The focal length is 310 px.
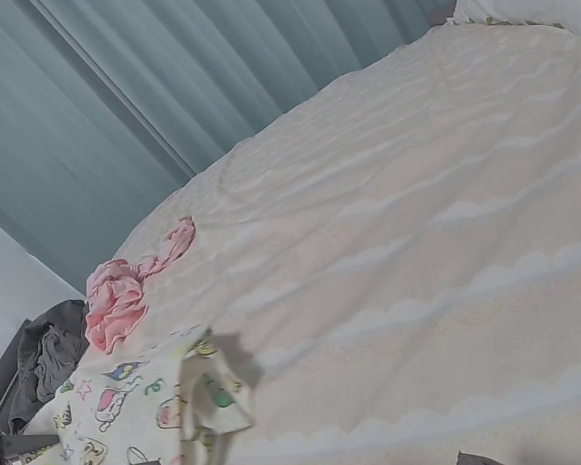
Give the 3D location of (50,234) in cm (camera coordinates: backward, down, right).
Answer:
(-202.3, -7.1, -177.5)

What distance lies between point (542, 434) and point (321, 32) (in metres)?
1.46

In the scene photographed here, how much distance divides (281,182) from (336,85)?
63.5 centimetres

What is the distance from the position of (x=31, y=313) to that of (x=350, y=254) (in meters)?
2.70

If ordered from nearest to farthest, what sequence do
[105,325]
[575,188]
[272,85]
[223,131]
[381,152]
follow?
[575,188] < [381,152] < [105,325] < [272,85] < [223,131]

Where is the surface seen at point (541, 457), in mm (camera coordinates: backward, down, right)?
(-88, 90, 110)

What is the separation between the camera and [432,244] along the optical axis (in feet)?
0.74

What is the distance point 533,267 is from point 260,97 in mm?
1434

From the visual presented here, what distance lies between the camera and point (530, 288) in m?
0.15

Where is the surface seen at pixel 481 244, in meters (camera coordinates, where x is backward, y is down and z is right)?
(-0.198, 0.003, 0.132)

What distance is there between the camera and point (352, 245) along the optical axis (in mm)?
286

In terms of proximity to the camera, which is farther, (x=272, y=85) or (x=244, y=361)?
(x=272, y=85)

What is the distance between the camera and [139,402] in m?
0.21

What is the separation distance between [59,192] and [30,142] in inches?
14.60

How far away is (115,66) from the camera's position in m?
1.37

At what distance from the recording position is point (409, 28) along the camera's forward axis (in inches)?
48.30

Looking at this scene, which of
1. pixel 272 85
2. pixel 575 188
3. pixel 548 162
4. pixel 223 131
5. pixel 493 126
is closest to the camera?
pixel 575 188

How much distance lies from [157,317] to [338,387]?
1.229 ft

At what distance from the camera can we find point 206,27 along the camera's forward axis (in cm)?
125.9

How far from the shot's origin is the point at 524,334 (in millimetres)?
135

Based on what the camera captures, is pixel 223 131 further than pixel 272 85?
Yes

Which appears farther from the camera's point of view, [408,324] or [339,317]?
[339,317]

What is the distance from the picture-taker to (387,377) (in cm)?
16.3
